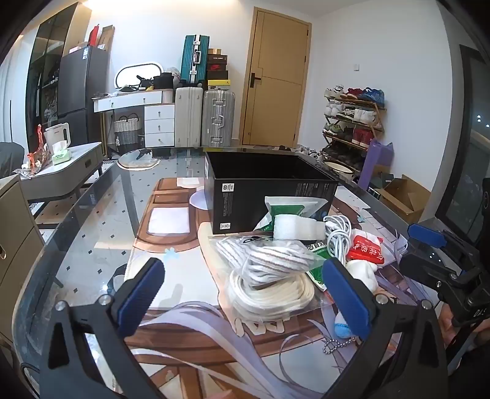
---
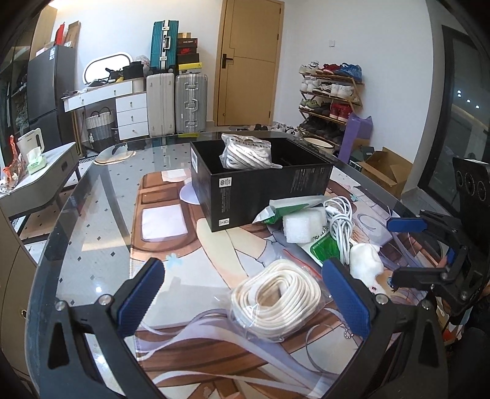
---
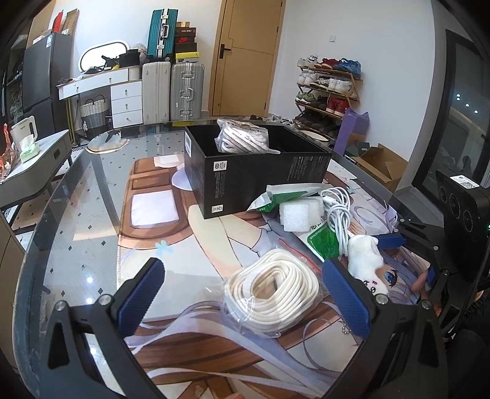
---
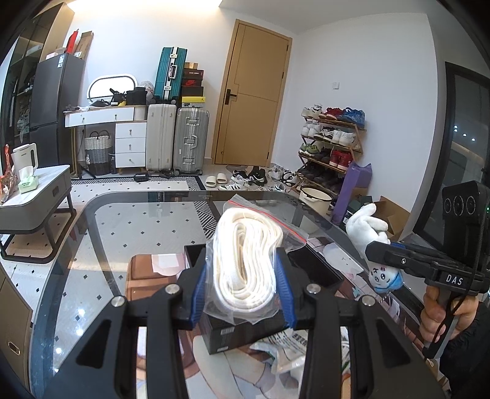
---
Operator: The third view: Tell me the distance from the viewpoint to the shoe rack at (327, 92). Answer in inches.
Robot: Seen from the camera, the shoe rack at (327, 92) lies at a depth of 54.8 inches.
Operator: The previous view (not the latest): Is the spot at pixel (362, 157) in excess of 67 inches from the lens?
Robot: No.
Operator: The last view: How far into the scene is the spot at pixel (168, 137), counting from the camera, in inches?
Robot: The depth at the spot at pixel (168, 137) is 68.9 inches.
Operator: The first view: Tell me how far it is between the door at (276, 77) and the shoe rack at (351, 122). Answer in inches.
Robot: In the real scene, the door at (276, 77) and the shoe rack at (351, 122) are separated by 55.0 inches, point to point.
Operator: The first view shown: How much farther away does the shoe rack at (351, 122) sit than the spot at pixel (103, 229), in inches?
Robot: Depth-wise, the shoe rack at (351, 122) exceeds the spot at pixel (103, 229) by 48.3 inches.
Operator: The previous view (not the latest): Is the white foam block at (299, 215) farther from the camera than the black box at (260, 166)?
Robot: No.
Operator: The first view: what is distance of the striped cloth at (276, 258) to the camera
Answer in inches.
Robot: The camera's distance to the striped cloth at (276, 258) comes out to 4.9 inches.
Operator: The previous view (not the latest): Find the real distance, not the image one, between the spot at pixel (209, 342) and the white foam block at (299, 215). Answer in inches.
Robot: The white foam block at (299, 215) lies at a distance from the spot at pixel (209, 342) of about 5.0 inches.
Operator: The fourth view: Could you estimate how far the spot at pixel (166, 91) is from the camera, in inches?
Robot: The spot at pixel (166, 91) has a depth from the camera of 60.9 inches.
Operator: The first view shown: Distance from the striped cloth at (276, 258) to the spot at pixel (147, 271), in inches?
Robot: As the crow flies, the spot at pixel (147, 271) to the striped cloth at (276, 258) is 3.3 inches.
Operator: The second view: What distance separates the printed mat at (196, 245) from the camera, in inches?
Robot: The range from the camera to the printed mat at (196, 245) is 7.9 inches.
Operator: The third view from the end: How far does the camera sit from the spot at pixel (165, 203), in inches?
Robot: The spot at pixel (165, 203) appears at a camera distance of 10.2 inches.
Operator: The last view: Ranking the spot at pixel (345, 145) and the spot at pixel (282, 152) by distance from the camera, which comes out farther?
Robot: Out of the spot at pixel (345, 145) and the spot at pixel (282, 152), the one further from the camera is the spot at pixel (282, 152).
